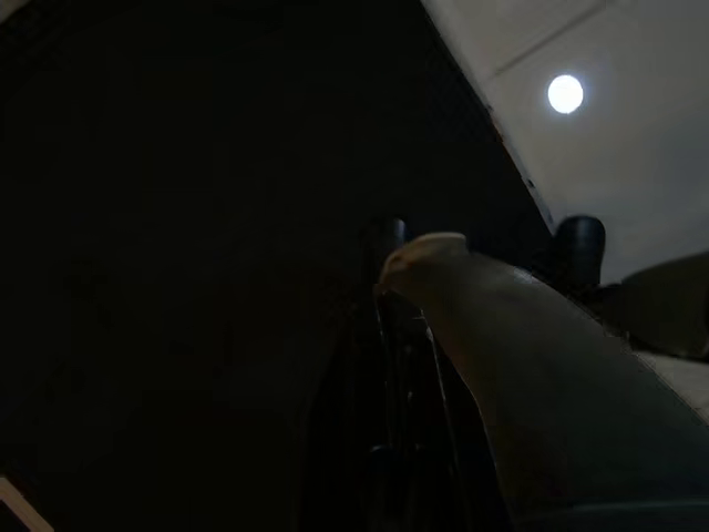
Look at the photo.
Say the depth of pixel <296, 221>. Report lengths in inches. 23.3 in
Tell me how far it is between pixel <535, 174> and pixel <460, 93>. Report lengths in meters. 0.144 m
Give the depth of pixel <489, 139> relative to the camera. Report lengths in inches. 22.2 in
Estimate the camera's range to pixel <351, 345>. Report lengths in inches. 3.4 in
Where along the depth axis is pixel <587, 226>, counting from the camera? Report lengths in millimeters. 590 mm
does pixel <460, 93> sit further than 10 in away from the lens Yes
